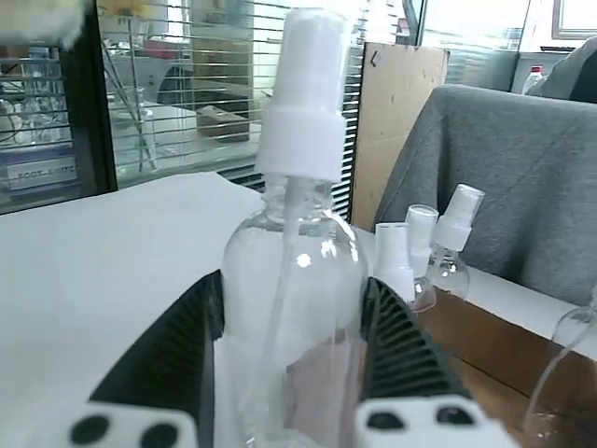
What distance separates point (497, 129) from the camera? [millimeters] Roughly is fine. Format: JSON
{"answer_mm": 470}
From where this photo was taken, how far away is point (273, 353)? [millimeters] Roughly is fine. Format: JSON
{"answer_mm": 123}
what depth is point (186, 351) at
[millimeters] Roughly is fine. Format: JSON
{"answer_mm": 95}
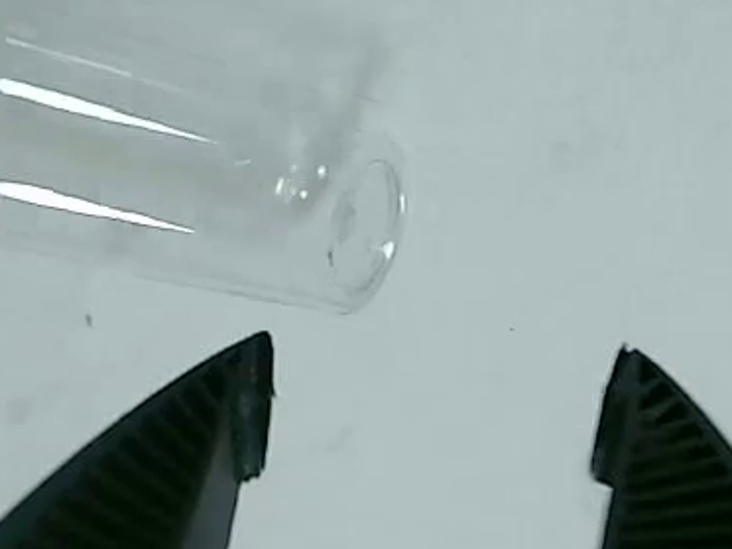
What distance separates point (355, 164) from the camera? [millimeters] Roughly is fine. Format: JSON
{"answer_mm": 218}
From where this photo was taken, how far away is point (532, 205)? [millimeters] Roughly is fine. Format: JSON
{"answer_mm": 242}
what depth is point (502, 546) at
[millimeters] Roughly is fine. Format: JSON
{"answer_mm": 313}
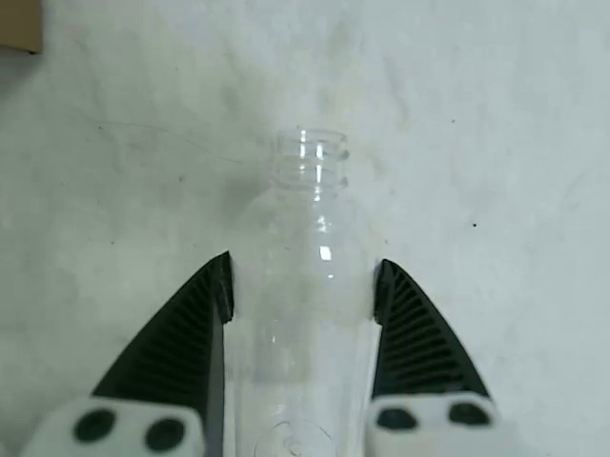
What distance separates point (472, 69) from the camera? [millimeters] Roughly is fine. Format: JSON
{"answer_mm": 149}
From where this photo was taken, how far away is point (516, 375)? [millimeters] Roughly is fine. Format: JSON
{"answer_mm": 174}
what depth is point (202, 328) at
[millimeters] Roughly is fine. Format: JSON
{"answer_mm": 104}
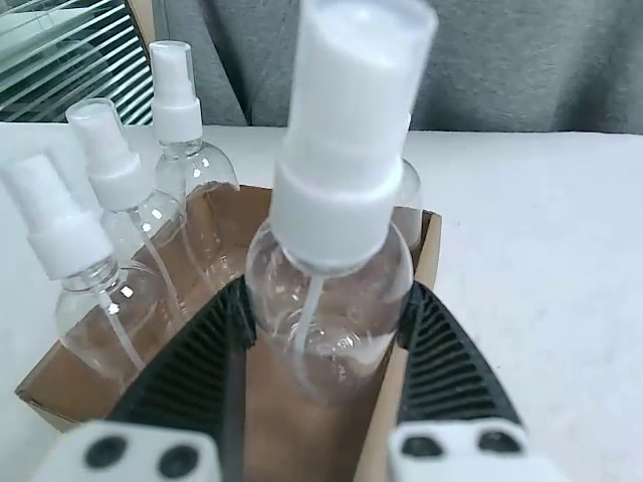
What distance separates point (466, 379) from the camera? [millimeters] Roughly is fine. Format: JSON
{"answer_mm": 94}
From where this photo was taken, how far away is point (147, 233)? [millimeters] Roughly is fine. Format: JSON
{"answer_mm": 222}
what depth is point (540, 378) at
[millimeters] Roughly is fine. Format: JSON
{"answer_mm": 235}
